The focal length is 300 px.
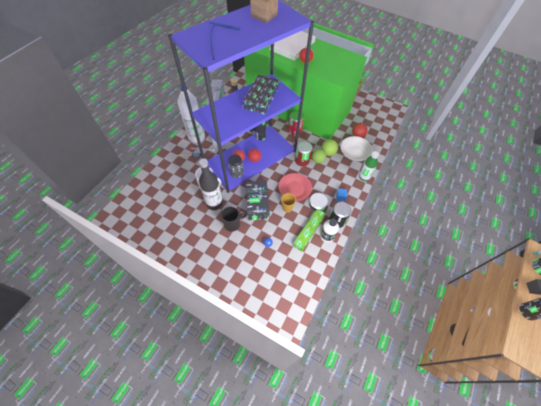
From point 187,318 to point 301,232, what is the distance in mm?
1018

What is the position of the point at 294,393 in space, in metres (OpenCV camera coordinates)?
(0.131, 1.035, 1.642)

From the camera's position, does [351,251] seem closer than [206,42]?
No

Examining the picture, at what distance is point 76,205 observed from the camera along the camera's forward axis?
2.224 m

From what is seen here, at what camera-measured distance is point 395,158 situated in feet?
8.228

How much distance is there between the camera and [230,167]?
1.379m

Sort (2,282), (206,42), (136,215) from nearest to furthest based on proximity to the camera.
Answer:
(206,42)
(136,215)
(2,282)

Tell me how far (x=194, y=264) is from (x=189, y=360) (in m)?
0.816

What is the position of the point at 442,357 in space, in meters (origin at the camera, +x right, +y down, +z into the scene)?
(0.918, 0.824, 1.610)

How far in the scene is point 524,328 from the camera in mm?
1168

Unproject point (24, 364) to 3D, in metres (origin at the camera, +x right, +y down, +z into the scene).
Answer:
(-1.377, 0.903, 1.690)

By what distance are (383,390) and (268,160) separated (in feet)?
4.594

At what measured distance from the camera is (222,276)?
1.211 m

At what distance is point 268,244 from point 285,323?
0.311 meters

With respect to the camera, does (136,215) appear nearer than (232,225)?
No

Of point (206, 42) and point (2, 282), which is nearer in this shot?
point (206, 42)

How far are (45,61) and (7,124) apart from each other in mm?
394

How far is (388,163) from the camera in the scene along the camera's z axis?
2480 millimetres

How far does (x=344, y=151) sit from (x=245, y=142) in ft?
1.671

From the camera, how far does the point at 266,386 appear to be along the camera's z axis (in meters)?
1.657

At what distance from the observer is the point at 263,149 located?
1.535m

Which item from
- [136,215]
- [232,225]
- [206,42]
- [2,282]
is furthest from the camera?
[2,282]

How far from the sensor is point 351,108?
172.9 centimetres
